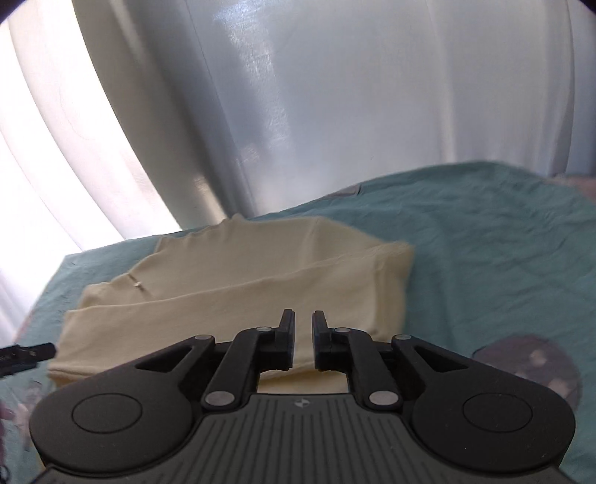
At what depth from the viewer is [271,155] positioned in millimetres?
406

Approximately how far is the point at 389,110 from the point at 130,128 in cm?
38.6

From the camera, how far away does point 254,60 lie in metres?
0.30

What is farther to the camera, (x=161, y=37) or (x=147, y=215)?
(x=147, y=215)

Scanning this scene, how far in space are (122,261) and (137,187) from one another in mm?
143

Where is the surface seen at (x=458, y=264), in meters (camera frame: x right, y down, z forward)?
(0.131, 0.010, 0.209)

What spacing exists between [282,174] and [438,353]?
0.40 meters

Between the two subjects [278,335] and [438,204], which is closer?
[278,335]

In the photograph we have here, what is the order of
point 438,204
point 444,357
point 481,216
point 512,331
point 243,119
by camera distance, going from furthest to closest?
point 243,119 → point 438,204 → point 481,216 → point 512,331 → point 444,357

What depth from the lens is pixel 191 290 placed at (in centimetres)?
28.7

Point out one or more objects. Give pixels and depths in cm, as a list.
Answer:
- sheet (503, 242): 20.6 cm

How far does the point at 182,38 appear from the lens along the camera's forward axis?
0.27 meters

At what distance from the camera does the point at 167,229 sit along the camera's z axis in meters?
0.50

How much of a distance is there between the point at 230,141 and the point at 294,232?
0.20m

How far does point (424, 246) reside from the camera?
23.3cm

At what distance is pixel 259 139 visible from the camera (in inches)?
15.23

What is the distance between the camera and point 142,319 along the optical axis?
10.66 inches

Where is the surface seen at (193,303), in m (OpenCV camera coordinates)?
(-0.115, 0.052, 0.268)
